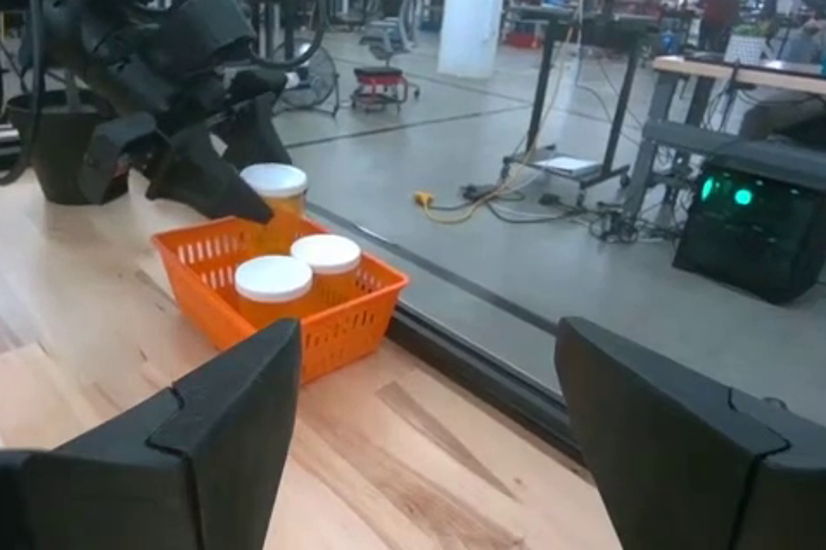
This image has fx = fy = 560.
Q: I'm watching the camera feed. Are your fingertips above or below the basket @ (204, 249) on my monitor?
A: Below.
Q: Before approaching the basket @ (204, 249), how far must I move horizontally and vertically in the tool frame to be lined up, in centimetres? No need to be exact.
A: Left by 14cm, then down by 10cm.
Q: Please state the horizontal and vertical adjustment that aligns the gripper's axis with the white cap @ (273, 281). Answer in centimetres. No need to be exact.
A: Left by 7cm, then down by 8cm.
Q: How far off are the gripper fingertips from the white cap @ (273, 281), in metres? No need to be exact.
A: Approximately 0.23m.
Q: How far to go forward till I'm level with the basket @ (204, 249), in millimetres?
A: Approximately 291mm.
